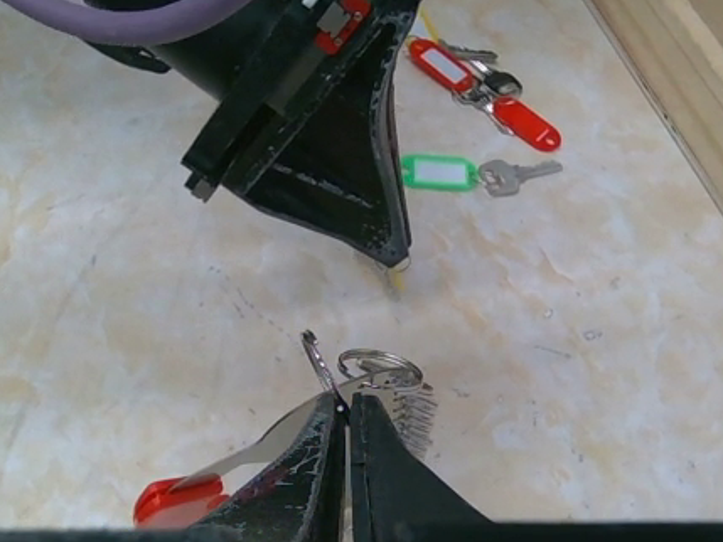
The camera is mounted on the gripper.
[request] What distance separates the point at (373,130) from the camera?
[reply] around 23.9 centimeters
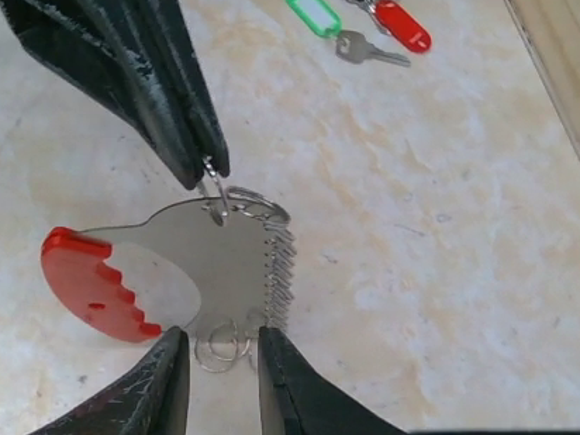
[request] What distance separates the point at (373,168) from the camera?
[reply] around 35.2 centimeters
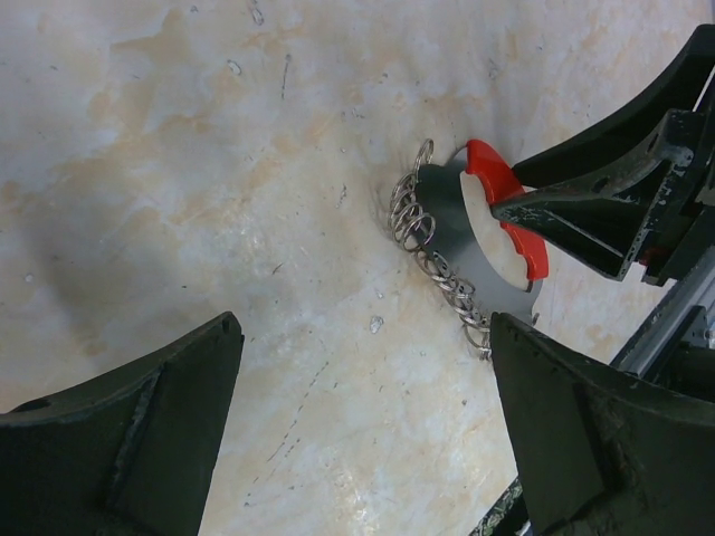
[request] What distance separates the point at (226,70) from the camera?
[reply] around 16.5 centimeters
